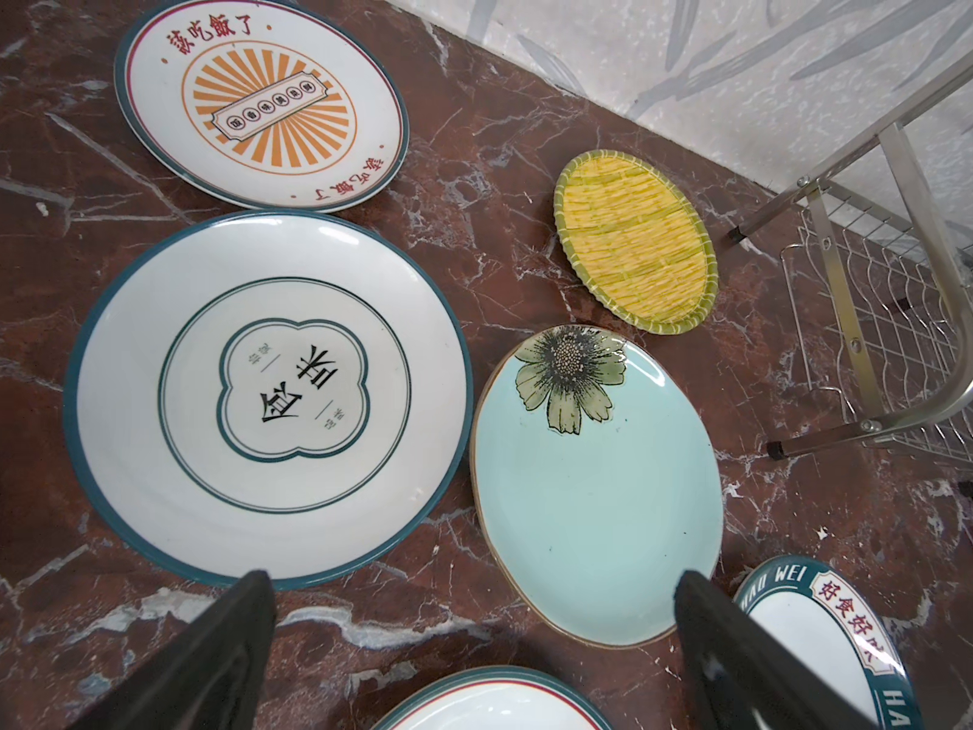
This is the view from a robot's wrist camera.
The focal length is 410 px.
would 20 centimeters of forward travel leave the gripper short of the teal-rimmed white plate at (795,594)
No
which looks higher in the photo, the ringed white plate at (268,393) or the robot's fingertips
The ringed white plate at (268,393)
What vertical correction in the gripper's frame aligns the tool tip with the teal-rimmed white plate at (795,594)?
Down by 209 millimeters
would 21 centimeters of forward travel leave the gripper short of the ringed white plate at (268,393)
No
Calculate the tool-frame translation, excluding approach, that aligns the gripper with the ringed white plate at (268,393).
Left by 117 millimeters and down by 31 millimeters
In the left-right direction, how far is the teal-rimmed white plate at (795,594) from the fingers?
Right by 252 millimeters
